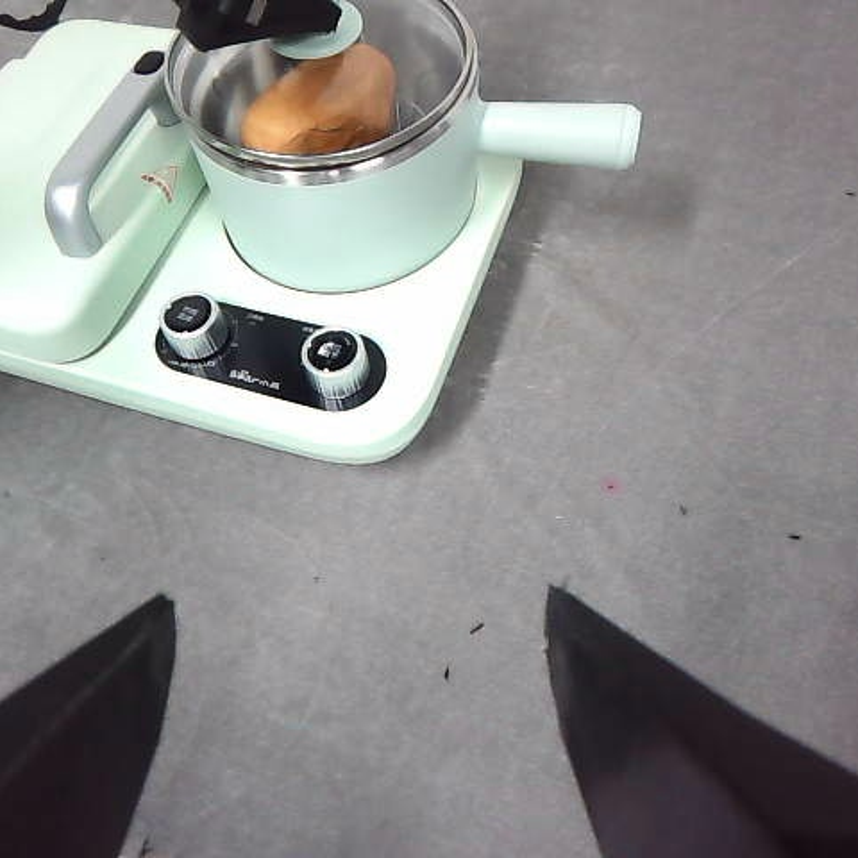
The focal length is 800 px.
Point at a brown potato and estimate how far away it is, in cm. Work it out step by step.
Location: (326, 106)
Edge pixels: (240, 134), (396, 82)
Apparent size = √((396 − 240)² + (134 − 82)²) = 164 px
Real size ≈ 8.7 cm
Depth = focal length × real size ÷ apparent size = 800 × 8.7 ÷ 164 = 42.4 cm
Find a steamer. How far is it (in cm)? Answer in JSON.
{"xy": [342, 204], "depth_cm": 39.4}
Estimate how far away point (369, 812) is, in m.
0.366
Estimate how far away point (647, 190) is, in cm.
53.1
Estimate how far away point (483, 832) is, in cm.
35.6
